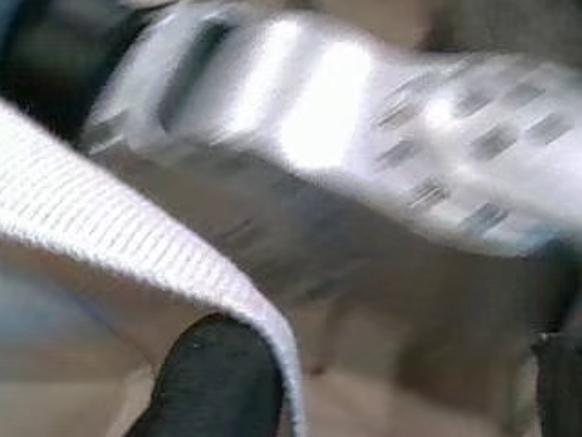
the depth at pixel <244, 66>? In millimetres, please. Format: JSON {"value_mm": 162}
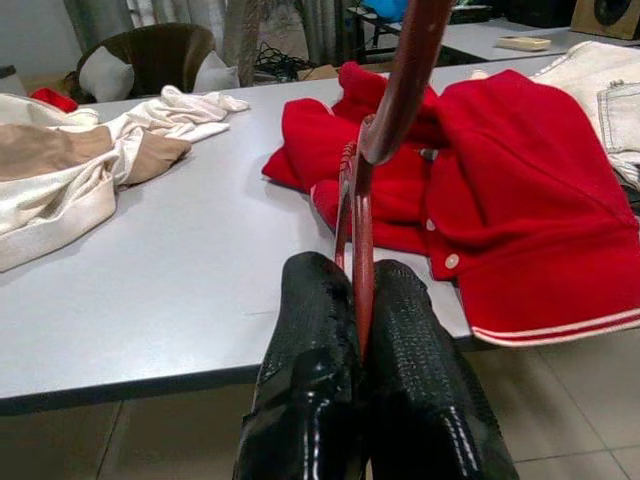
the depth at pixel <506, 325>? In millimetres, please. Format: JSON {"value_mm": 226}
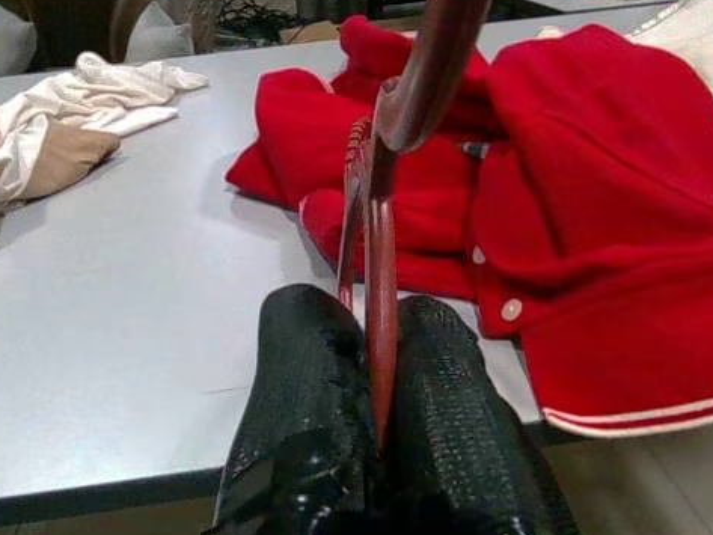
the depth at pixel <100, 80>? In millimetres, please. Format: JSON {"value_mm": 597}
